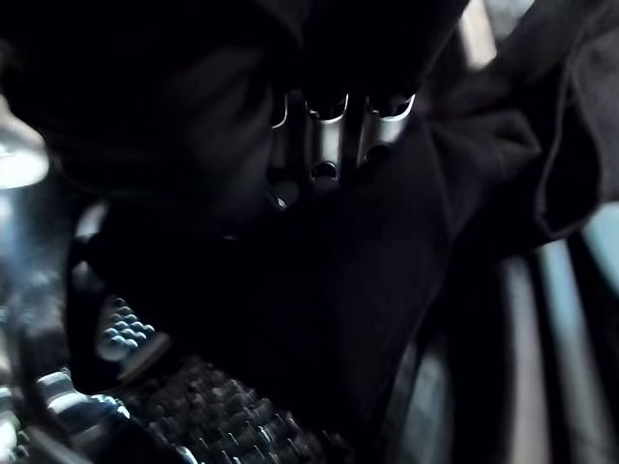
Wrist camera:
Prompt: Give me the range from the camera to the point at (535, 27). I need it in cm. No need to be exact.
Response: 8 cm, roughly.

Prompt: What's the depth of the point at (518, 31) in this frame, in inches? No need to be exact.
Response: About 3 in.

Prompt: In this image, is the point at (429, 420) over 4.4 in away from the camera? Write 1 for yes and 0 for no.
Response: 1

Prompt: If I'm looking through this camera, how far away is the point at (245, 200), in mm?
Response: 61 mm.

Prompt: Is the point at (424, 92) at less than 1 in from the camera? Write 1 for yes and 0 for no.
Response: 0

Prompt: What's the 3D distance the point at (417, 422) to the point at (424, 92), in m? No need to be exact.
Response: About 0.16 m apart.

